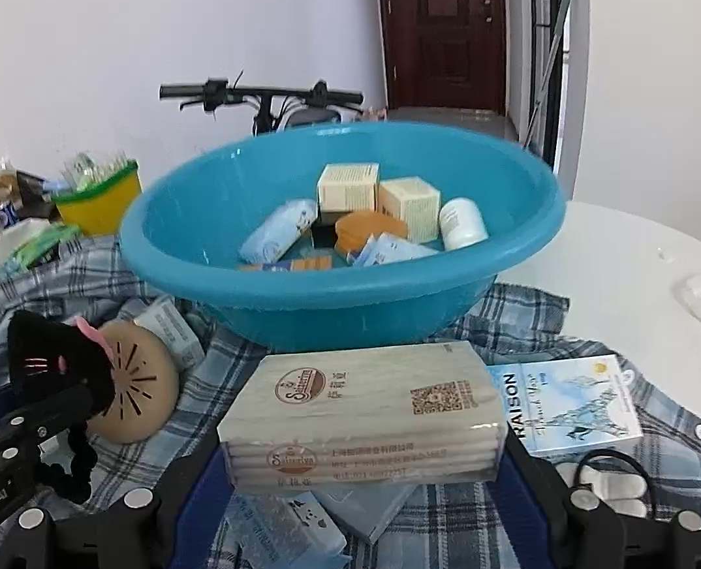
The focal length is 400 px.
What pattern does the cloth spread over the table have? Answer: plaid checks
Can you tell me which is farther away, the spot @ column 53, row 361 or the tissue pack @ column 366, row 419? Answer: spot @ column 53, row 361
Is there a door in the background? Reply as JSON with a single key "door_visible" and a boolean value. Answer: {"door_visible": true}
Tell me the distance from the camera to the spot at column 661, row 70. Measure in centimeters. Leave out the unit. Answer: 96.3
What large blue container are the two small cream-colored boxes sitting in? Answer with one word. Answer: basin
